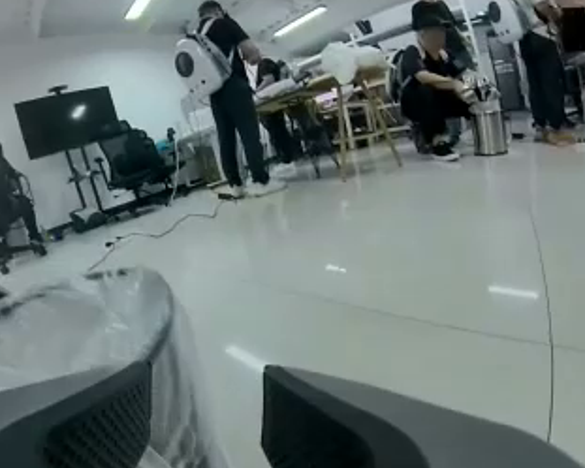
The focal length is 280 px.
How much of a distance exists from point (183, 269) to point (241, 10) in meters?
5.140

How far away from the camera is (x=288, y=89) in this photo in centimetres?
211.6

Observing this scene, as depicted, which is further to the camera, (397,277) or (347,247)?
(347,247)

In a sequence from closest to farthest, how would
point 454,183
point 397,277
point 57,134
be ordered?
1. point 397,277
2. point 454,183
3. point 57,134

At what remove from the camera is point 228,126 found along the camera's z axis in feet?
6.845

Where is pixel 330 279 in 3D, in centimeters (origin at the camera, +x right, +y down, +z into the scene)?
(9.8, 11.5, 74.3)

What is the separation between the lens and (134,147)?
301.0 cm

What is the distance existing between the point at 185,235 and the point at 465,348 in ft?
4.369

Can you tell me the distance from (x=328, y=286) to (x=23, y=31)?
475.6cm

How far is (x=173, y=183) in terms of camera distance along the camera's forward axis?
3551mm

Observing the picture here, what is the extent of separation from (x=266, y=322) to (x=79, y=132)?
11.451 ft

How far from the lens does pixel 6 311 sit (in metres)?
0.191

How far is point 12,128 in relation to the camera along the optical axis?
225.3cm

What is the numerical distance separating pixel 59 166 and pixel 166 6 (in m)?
2.953

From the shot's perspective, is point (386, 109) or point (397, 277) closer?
point (397, 277)

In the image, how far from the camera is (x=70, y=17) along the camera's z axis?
2.479 m

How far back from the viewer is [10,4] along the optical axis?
1642 millimetres

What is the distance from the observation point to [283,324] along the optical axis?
585 millimetres

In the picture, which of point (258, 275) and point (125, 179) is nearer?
point (258, 275)

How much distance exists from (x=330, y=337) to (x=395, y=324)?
12.5 centimetres

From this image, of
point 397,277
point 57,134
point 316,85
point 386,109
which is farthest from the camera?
point 386,109

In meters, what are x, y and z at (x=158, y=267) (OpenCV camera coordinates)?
(-0.526, 0.139, 1.041)

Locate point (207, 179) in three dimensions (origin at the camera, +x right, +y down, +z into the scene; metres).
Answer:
(-1.265, -0.847, 4.159)
